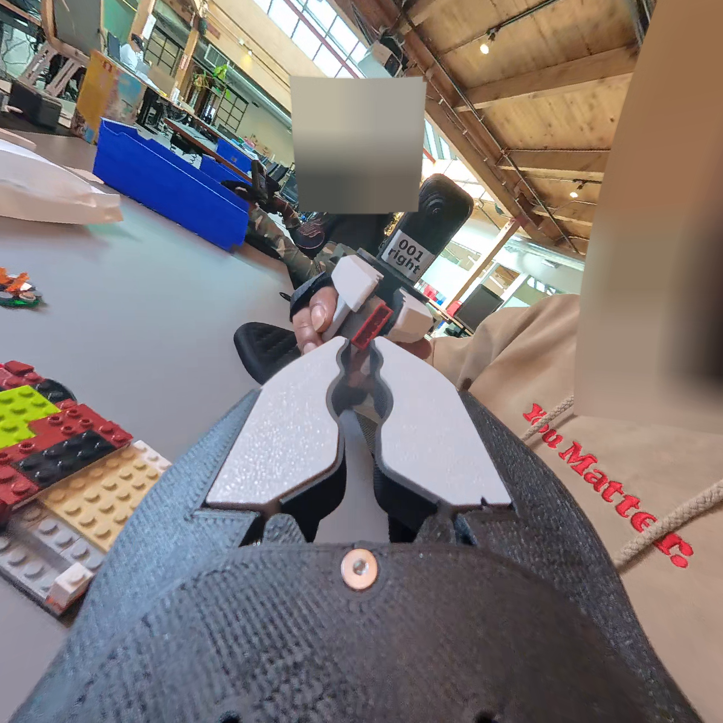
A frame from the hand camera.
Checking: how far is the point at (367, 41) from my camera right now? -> It's 378.1 centimeters away.
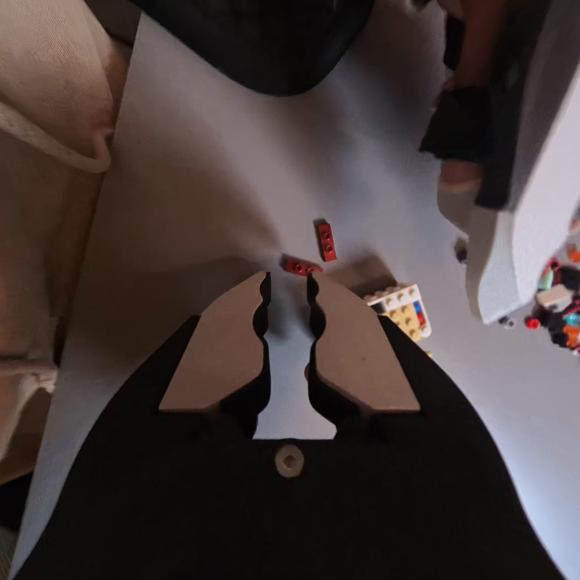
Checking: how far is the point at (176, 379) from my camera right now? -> It's 7.0 centimeters away.
